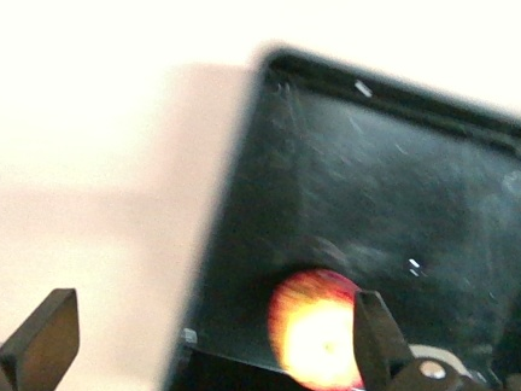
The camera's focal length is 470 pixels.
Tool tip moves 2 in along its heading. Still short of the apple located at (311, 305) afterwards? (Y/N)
Y
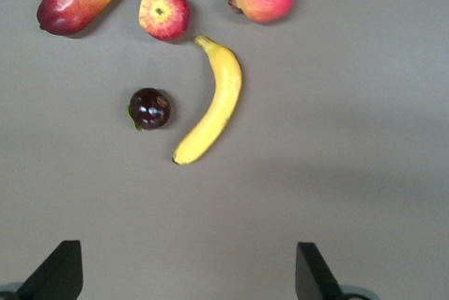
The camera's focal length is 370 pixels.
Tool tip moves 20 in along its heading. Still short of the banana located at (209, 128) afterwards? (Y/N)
N
